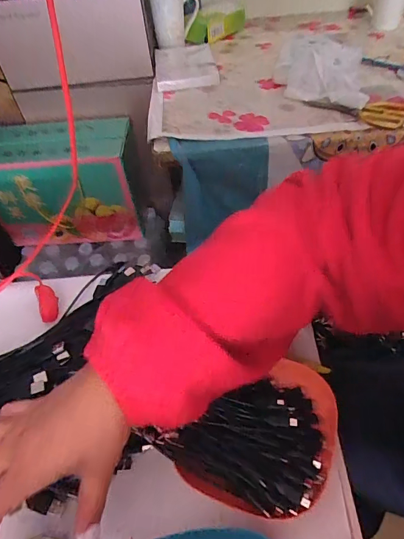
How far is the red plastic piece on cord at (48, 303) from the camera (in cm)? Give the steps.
Edge pixels: (42, 283), (50, 323)
True span ≈ 5.0 cm
Apparent span = √((50 − 42)² + (323 − 283)²) = 41 px
Focal length ≈ 390 px
Distance = focal length × true span / apparent span = 390 × 5.0 / 41 = 47.6 cm
